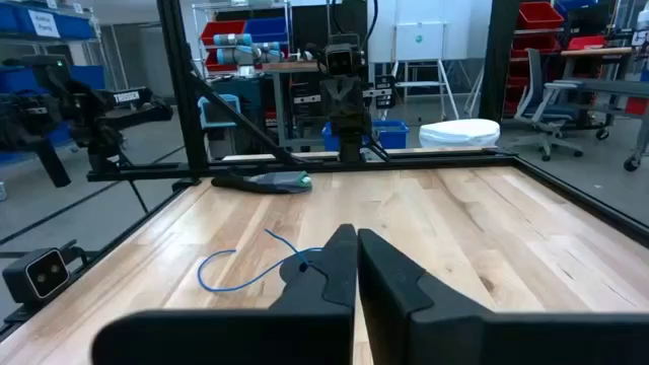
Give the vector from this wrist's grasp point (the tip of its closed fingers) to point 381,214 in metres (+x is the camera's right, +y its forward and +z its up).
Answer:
(0.081, 0.431, -0.031)

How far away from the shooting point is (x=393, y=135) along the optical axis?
6.827 ft

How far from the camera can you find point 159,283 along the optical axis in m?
0.39

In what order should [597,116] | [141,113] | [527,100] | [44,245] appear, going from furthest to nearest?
1. [597,116]
2. [527,100]
3. [44,245]
4. [141,113]

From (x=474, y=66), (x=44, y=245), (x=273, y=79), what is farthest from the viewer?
(x=474, y=66)

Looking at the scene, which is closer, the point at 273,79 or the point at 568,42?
the point at 273,79

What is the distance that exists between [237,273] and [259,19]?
4.42 metres

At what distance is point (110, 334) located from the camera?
0.109 ft

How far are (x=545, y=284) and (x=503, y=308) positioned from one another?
7.2 centimetres

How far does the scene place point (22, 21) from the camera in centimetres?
302.8

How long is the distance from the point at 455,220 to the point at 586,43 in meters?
4.14

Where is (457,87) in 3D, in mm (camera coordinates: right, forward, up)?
(1945, 4824, 1426)

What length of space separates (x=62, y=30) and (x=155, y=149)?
1471 mm

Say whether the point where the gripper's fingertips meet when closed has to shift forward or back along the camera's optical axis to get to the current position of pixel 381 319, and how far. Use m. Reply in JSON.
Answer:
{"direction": "back", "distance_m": 0.036}

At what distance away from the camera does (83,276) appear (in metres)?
0.41

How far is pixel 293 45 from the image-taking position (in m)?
4.19

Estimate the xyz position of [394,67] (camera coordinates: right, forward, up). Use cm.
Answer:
(97.0, 460.2, 164.3)

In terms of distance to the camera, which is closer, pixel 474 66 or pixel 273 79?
pixel 273 79

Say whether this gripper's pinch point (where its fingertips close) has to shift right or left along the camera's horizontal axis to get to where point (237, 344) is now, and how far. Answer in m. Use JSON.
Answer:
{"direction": "left", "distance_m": 0.020}

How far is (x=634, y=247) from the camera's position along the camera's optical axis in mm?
415

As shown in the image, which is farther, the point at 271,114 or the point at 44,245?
the point at 271,114

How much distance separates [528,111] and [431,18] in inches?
78.29

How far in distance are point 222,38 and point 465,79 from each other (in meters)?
3.72

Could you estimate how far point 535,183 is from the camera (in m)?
0.63

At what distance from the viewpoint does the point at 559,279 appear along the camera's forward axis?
36.5 cm

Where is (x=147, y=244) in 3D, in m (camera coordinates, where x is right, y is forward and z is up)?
(-0.264, 0.484, -0.089)

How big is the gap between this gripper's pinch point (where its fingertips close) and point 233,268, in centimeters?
34.6
